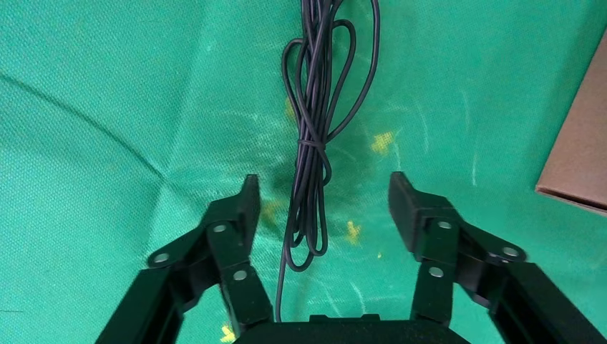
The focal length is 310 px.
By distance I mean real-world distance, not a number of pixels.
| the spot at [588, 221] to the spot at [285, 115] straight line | 10.0 in |
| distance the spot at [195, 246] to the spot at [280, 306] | 4.3 in |
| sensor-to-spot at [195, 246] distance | 4.2 in |
